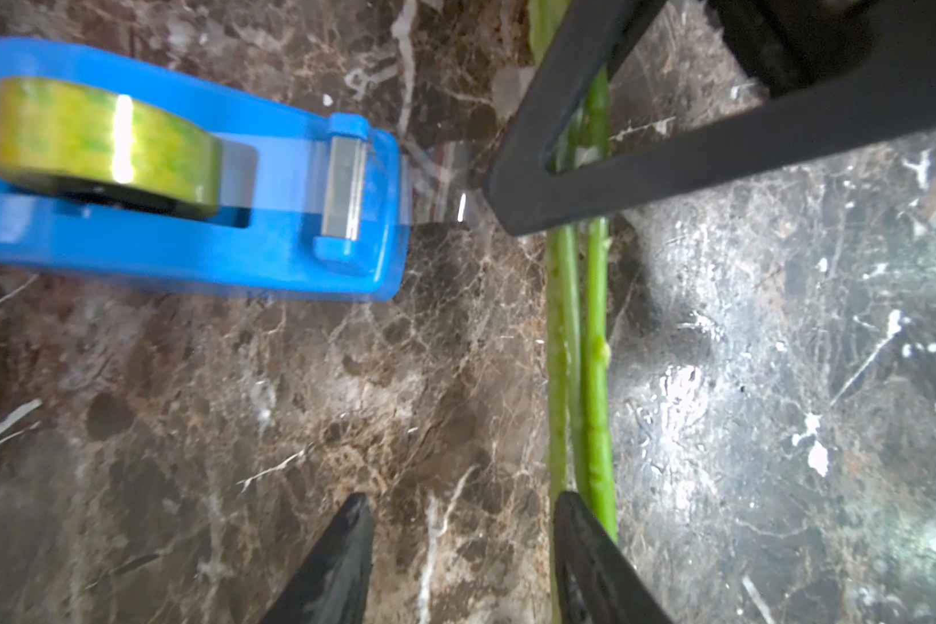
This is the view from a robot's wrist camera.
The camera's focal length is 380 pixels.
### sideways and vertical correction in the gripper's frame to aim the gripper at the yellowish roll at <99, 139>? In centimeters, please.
8.0 cm left / 7.8 cm up

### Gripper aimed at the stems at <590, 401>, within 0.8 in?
no

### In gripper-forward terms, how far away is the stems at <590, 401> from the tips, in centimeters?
0.9 cm

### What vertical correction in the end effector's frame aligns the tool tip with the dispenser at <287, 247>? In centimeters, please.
4.9 cm up

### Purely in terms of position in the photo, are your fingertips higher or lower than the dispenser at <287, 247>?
lower

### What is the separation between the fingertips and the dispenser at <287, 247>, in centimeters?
8.2 cm

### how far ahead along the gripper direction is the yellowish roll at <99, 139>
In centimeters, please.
2.7 cm

